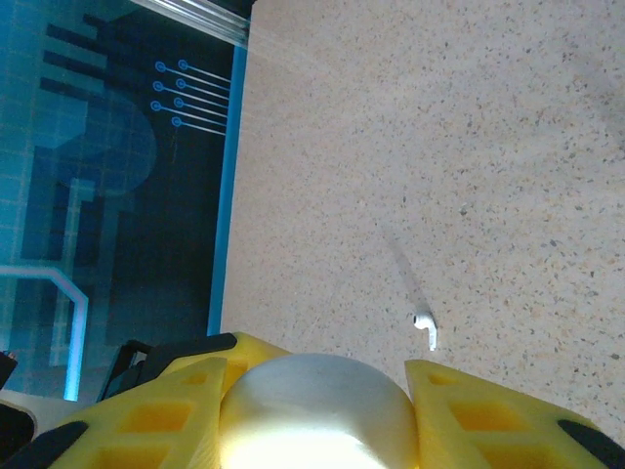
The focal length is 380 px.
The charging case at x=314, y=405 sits 8cm from the camera.
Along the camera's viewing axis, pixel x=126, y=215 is 66cm out.
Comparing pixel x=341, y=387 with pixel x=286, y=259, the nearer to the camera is pixel x=341, y=387.
